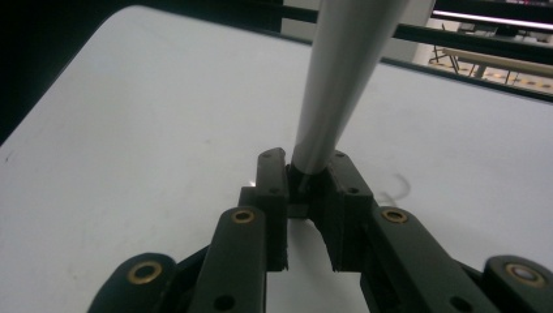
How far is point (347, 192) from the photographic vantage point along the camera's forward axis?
0.073 meters

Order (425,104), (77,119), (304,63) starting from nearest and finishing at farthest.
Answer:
(425,104)
(304,63)
(77,119)

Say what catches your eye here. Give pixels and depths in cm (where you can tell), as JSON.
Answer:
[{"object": "whiteboard", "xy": [131, 98], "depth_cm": 18.3}, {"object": "faint dark stroke", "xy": [408, 188], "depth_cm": 10.8}, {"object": "grey-white pen-like stick", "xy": [339, 78]}]

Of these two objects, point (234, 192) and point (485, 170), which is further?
point (234, 192)

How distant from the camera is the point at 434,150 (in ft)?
0.361

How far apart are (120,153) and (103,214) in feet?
0.119

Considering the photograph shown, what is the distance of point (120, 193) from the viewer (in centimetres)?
15.4

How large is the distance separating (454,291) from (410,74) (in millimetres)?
103

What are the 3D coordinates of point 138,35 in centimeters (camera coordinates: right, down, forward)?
(-10.2, -8.9, 20.9)

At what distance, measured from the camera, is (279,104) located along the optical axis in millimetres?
142

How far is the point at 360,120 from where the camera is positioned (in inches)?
4.92

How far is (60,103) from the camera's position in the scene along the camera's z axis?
0.682ft

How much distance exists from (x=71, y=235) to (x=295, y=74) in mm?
150

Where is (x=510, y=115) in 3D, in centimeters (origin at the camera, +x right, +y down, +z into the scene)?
(8.9, -1.5, 10.6)

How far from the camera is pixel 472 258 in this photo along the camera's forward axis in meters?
0.093

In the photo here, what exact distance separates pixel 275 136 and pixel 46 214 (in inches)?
5.79

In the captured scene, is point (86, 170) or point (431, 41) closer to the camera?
point (86, 170)

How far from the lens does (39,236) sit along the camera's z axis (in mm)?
162
